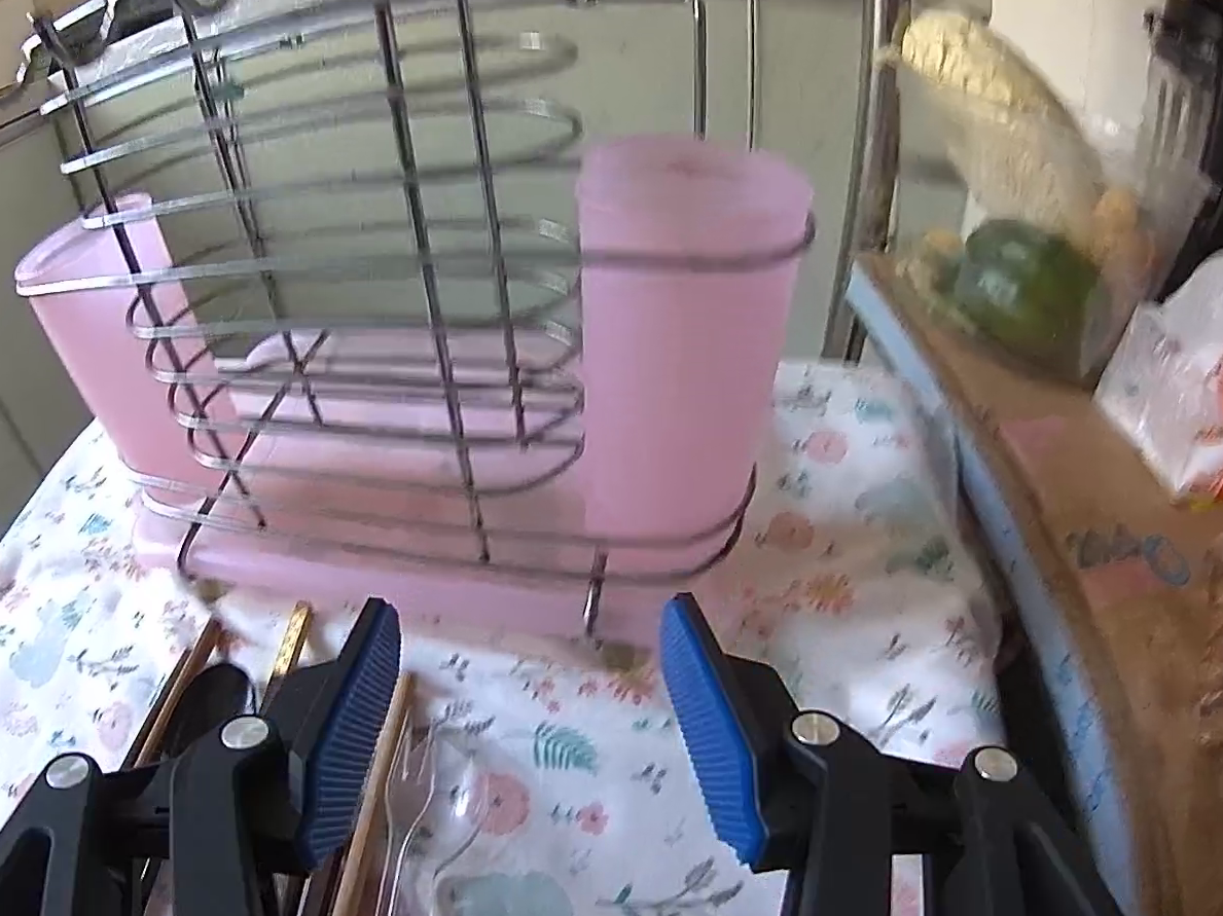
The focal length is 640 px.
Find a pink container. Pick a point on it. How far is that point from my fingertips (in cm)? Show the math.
Where the fingertips would meet: pixel (540, 626), depth ≈ 12.9 cm
Pink container: pixel (679, 363), depth ≈ 15.3 cm
Forward = object depth - fingertip depth = 15.3 - 12.9 = 2.4 cm
Right of the fingertips ≈ 3.4 cm
Down from the fingertips ≈ -5.8 cm
Distance = √(forward² + right² + down²) = √(2.4² + 3.4² + (-5.8)²) = 7.1 cm
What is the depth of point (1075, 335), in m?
0.259
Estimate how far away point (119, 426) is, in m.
0.221
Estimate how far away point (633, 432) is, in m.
0.173
